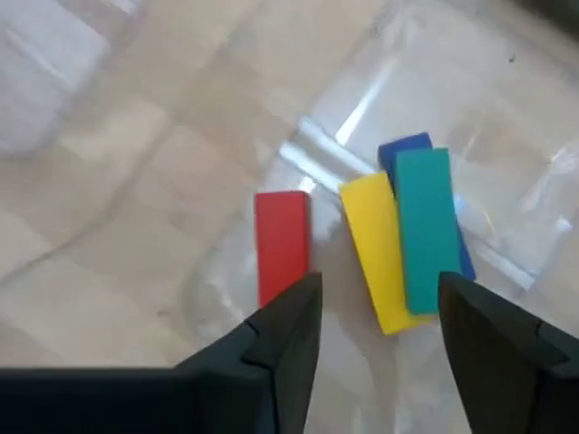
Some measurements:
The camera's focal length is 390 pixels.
Q1. What lateral offset separates the red bar seen at x=284, y=233 from the gripper's fingertips? Answer in a sentence.
A1. The lateral offset of the red bar seen at x=284, y=233 from the gripper fingertips is 1.6 inches to the left.

Q2. What lateral offset separates the green block seen at x=422, y=170 from the gripper's fingertips? Answer in a sentence.
A2. The lateral offset of the green block seen at x=422, y=170 from the gripper fingertips is 1.0 inches to the right.

Q3. what is distance of the yellow bar seen at x=367, y=193 to the camera
Answer in a sentence.
A3. Looking through the camera, the yellow bar seen at x=367, y=193 is about 7.5 inches away.

Q4. The red bar seen at x=284, y=233: still ahead of the fingertips after they advance 2.3 inches in the direction they face? Yes or no?
A4. Yes

